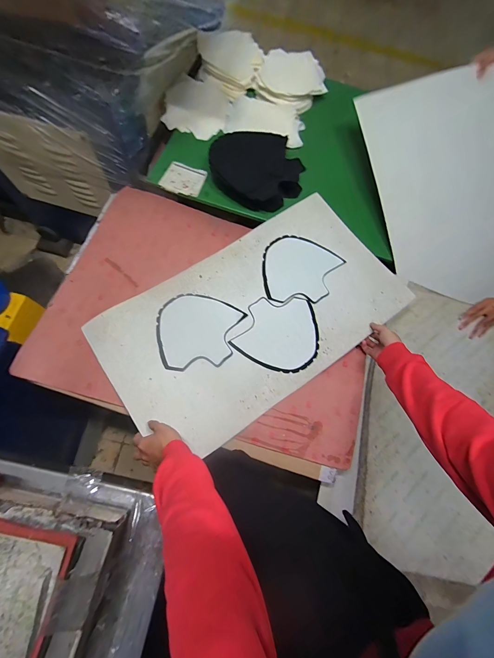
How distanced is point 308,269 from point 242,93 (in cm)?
63.9

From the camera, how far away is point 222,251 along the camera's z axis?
2.476ft

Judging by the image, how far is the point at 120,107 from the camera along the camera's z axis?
0.687m

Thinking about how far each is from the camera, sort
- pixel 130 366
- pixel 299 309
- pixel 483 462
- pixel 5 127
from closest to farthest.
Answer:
pixel 483 462 → pixel 130 366 → pixel 299 309 → pixel 5 127

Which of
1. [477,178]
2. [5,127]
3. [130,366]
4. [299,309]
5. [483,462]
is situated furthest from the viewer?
[477,178]

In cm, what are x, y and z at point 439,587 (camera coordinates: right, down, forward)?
(46.1, 61.9, 66.9)

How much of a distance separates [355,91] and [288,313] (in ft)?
2.679

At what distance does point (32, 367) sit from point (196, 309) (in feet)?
1.220

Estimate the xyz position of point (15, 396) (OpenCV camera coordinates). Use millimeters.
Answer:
(-661, 191, 796)

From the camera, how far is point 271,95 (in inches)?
34.78

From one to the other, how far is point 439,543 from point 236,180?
1.058 m

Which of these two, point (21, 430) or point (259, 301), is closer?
point (259, 301)

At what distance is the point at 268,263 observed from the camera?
0.744 meters

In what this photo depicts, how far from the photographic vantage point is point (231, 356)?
67.2 centimetres

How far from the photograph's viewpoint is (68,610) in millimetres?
313

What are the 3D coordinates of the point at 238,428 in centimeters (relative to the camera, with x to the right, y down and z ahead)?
(-1.8, 22.0, 61.8)

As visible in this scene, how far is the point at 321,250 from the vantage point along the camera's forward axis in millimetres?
757

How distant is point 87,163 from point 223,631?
106.1cm

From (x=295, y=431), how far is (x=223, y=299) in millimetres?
362

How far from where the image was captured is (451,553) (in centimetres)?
68.5

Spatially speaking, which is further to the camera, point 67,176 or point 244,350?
point 67,176

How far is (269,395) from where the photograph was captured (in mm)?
650

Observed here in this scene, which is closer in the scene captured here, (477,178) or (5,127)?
(5,127)
